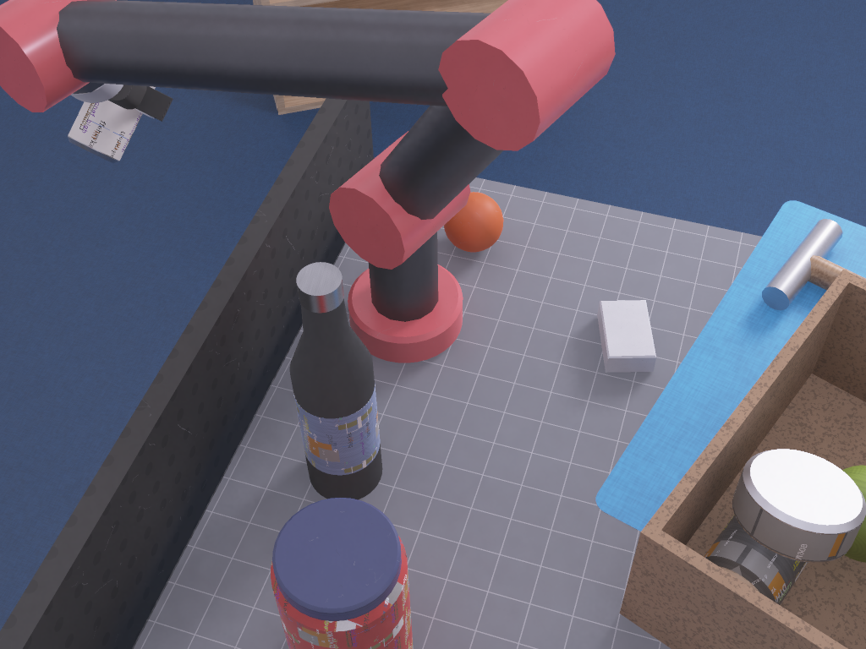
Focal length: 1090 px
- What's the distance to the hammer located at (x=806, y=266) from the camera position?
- 99.8 centimetres
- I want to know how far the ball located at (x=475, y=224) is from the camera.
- 100.8 centimetres
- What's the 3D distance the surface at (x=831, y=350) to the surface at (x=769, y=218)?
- 145.2 centimetres
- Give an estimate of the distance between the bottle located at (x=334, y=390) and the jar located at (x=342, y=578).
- 14.8 centimetres
